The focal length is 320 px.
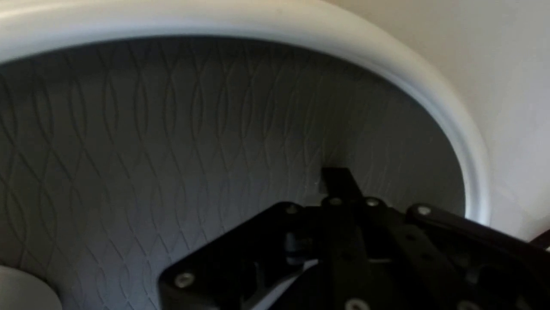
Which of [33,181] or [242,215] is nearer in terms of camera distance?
[33,181]

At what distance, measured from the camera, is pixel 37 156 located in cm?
12.7

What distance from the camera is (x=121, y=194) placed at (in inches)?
5.73

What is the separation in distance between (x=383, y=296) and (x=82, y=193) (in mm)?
129

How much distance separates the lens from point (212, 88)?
0.134m

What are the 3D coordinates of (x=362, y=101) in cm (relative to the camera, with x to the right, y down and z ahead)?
(4.3, -2.7, 15.9)

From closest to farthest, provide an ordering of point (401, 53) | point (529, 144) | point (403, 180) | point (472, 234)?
point (472, 234) → point (401, 53) → point (403, 180) → point (529, 144)

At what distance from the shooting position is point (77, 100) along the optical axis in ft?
0.399

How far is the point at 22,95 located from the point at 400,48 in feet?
0.527

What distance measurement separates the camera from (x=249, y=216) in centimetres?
17.2

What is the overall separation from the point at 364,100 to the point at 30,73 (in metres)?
0.140

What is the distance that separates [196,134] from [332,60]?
2.77 inches

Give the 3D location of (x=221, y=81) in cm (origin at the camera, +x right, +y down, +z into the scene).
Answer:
(-2.4, -3.2, 13.4)

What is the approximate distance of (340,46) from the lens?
0.141 m

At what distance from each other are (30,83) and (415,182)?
0.198m

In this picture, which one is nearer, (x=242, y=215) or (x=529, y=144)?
(x=242, y=215)

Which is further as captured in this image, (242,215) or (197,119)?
(242,215)

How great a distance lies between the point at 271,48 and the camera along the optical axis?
13.3cm

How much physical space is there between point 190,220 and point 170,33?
3.58 inches

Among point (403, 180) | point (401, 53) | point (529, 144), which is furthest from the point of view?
point (529, 144)

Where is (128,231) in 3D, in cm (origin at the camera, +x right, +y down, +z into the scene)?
(-7.3, 3.7, 15.6)

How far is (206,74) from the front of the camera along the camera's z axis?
131mm

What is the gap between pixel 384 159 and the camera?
0.181m
